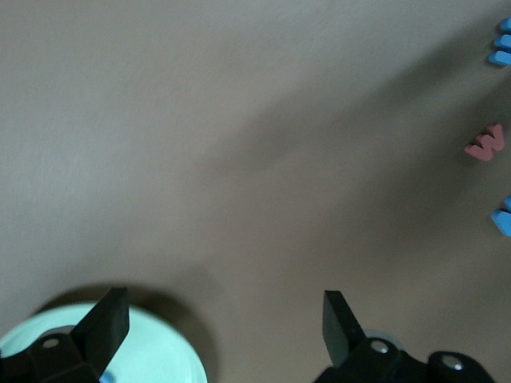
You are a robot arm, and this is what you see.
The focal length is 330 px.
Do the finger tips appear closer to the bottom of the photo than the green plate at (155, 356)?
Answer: No.
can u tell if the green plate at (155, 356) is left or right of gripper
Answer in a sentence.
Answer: In the photo, the green plate at (155, 356) is found to the left of the gripper.
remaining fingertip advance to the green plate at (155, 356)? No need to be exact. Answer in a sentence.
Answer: To be level with the green plate at (155, 356), the gripper must still advance 14 cm.
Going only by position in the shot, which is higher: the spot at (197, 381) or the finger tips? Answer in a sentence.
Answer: In the shot, the finger tips appear higher than the spot at (197, 381).
